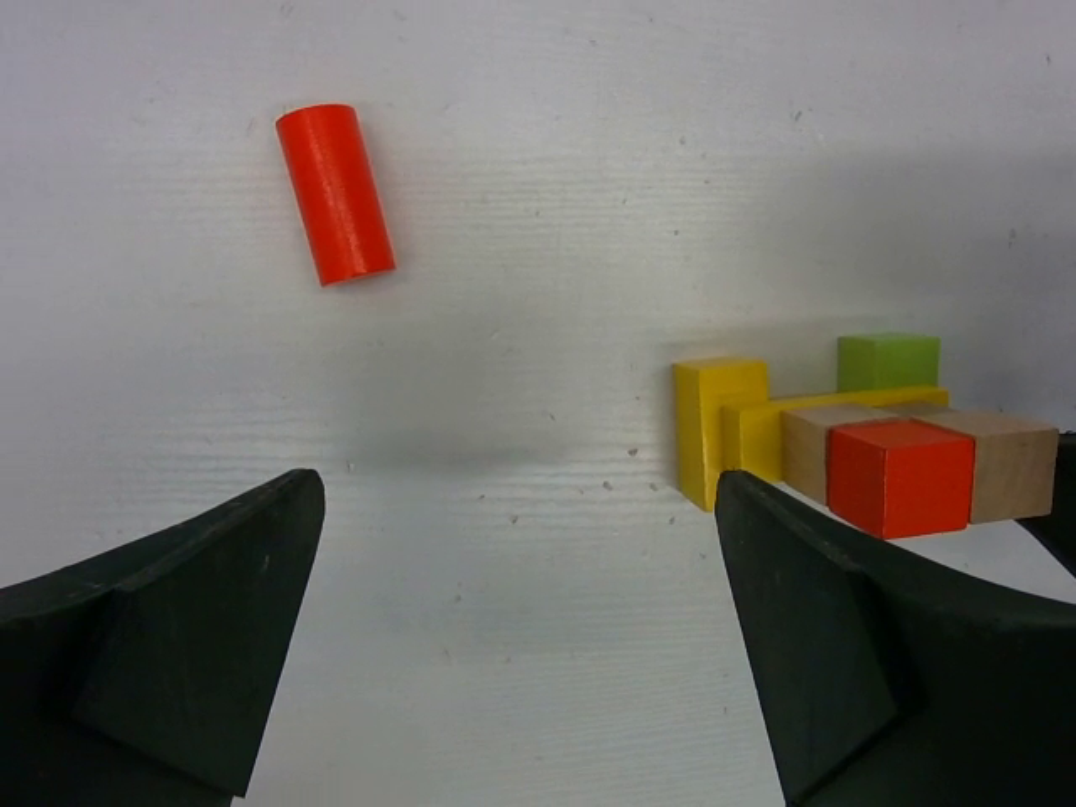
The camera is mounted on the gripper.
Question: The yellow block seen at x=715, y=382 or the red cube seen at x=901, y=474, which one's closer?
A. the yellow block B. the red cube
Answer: B

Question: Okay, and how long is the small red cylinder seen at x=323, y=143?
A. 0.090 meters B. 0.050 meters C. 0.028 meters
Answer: B

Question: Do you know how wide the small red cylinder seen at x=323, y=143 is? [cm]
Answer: 2.4 centimeters

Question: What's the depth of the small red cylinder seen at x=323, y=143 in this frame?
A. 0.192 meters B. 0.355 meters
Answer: A

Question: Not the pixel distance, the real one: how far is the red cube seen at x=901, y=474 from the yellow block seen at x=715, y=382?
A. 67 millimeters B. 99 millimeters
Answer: A

